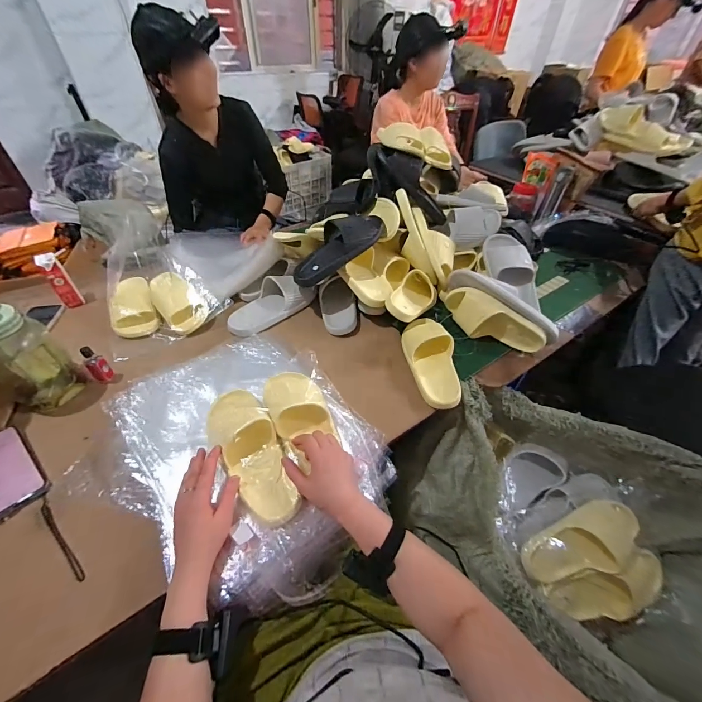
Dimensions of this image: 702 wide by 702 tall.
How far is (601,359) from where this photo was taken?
134.9 cm

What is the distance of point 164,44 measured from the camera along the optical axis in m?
0.924

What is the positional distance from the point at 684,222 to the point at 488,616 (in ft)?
4.401

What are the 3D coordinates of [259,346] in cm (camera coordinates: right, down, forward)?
(-21.1, -1.0, 72.7)

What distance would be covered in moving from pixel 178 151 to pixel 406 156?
3.024 ft

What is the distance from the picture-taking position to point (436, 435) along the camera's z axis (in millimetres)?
716

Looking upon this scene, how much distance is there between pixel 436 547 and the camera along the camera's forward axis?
0.658 meters

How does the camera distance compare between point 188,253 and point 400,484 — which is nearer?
point 400,484

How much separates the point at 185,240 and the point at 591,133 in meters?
1.944

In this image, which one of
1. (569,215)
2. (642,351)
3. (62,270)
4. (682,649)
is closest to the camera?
(682,649)

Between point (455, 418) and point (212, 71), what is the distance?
4.207 ft

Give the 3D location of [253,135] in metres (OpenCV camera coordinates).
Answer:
(-0.397, -0.875, 1.278)

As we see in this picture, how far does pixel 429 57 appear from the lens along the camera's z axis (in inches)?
52.46

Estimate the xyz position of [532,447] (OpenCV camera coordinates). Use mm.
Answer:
(457, 243, 795)

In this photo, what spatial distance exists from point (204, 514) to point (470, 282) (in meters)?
0.736

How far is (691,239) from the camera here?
1014mm

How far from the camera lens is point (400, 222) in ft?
2.804

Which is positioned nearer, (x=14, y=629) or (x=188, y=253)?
(x=14, y=629)

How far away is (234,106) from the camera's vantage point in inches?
47.19

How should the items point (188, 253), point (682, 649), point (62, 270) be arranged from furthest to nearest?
point (188, 253) > point (62, 270) > point (682, 649)

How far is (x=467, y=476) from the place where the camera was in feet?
2.252

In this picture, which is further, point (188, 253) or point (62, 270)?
point (188, 253)

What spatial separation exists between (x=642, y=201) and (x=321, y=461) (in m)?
1.536
